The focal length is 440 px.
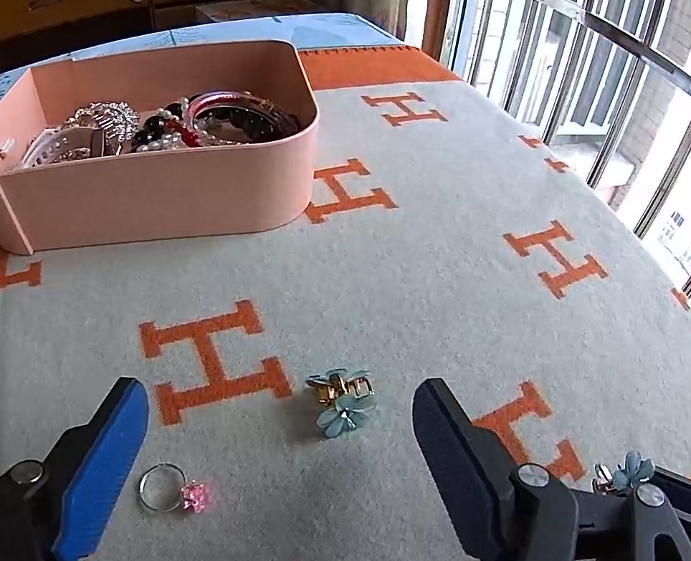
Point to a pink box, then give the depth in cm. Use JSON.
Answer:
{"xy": [163, 195], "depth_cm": 16.6}

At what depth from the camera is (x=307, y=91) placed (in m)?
0.201

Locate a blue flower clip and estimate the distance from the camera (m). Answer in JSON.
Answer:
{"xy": [342, 403], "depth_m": 0.132}

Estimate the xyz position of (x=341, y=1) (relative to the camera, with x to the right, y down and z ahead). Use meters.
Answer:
(0.013, -0.587, 0.801)

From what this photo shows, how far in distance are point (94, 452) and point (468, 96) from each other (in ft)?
1.108

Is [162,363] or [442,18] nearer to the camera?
[162,363]

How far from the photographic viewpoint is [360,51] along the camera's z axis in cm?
35.6

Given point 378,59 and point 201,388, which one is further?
point 378,59

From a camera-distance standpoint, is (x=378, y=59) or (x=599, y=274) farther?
(x=378, y=59)

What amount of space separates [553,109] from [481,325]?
63.5 centimetres

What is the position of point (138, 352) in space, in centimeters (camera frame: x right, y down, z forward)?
(-7.5, 2.7, 14.8)

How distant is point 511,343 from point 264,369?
9.9 cm

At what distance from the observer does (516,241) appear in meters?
0.212

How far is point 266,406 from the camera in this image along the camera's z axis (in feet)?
0.466

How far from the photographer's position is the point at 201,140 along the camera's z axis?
188 mm

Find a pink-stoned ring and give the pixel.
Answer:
[173, 492]

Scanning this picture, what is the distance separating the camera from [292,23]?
1.345 ft

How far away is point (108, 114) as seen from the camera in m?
0.225

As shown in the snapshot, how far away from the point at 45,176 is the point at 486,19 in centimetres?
83.5

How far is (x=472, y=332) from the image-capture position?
0.173 metres

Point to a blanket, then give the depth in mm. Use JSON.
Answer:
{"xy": [421, 288], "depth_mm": 185}
